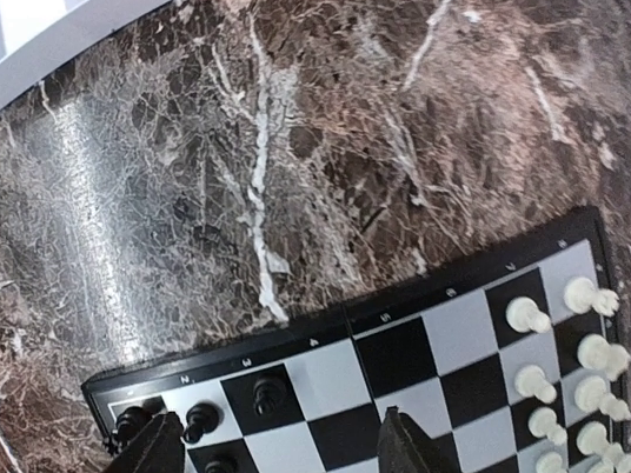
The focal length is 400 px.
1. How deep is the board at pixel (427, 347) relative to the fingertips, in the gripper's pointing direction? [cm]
7 cm.
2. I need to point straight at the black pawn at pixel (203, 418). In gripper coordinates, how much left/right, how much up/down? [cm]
4 cm left, then 6 cm down.
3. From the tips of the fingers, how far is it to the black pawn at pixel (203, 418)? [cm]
9 cm.
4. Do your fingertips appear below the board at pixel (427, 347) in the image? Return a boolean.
True.
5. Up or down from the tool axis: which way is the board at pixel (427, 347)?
Down.
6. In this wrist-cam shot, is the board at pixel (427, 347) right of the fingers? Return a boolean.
True
